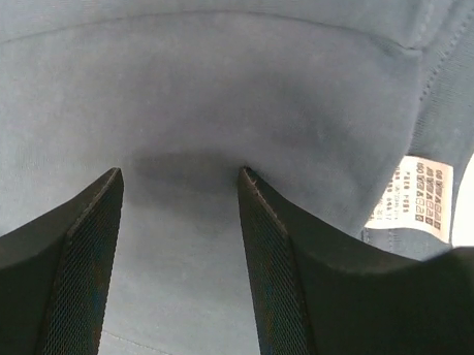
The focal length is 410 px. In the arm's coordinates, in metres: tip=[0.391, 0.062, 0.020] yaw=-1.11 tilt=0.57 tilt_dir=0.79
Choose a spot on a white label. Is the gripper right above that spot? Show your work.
White label: pixel (415, 202)
Going straight down, the gripper lands at: (181, 172)
Error right in the picture: about 0.083 m
Error up in the picture: about -0.004 m
Picture right, in the arm's axes = (cos(yaw), sin(yaw)) = (cos(-1.11), sin(-1.11)) = (0.445, -0.896)
Picture up, in the arm's axes = (-sin(yaw), cos(yaw)) = (0.896, 0.445)
Move = error right * picture right + error up * picture up = 0.083 * (0.445, -0.896) + (-0.004) * (0.896, 0.445) = (0.033, -0.076) m
Target = tip + move = (0.391, 0.062) + (0.033, -0.076) = (0.424, -0.014) m
Distance to move = sqrt(0.033^2 + (-0.076)^2) = 0.083 m
Lined up (within 0.02 m)? 0.083 >= 0.02, so no
